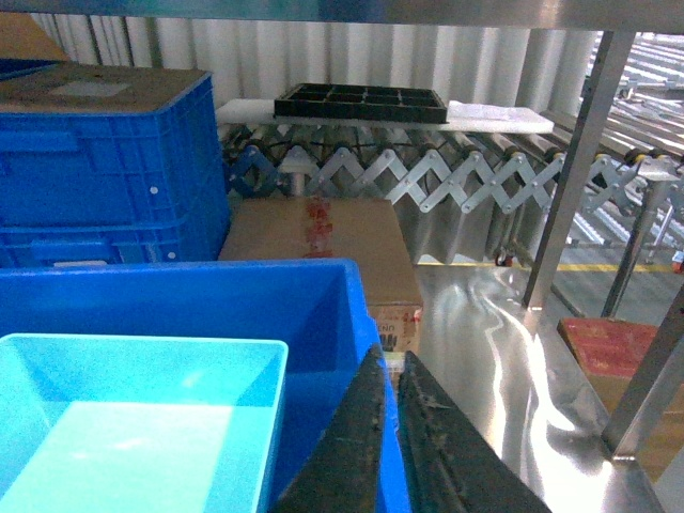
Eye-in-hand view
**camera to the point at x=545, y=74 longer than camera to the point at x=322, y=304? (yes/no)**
yes

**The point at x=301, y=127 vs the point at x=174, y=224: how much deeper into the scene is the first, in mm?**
From the viewpoint, the point at x=301, y=127 is farther than the point at x=174, y=224 by approximately 558 millimeters.

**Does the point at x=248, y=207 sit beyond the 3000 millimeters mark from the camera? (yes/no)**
no

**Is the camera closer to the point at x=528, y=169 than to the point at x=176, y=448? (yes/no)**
no

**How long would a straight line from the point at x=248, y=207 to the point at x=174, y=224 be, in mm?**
The estimated distance from the point at x=174, y=224 to the point at x=248, y=207 is 399 millimeters.

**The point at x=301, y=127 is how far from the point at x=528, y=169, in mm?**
The distance of the point at x=528, y=169 from the point at x=301, y=127 is about 617 millimeters.

